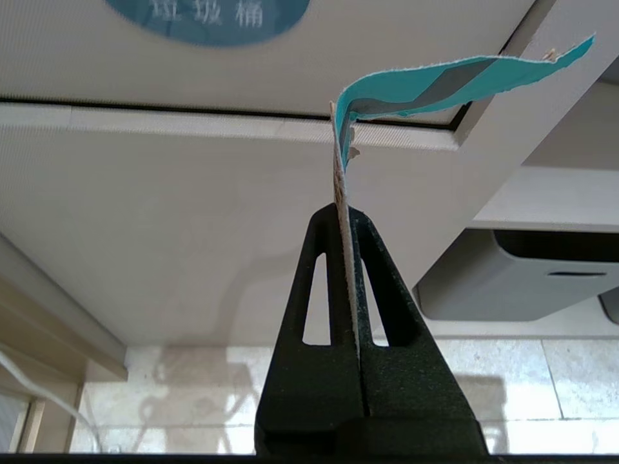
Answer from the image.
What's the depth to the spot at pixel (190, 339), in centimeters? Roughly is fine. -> roughly 68 centimeters
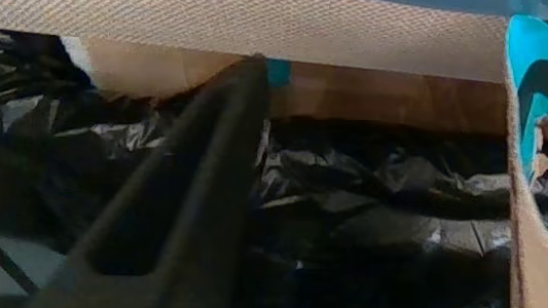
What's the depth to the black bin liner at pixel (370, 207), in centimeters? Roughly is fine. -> roughly 23 centimeters
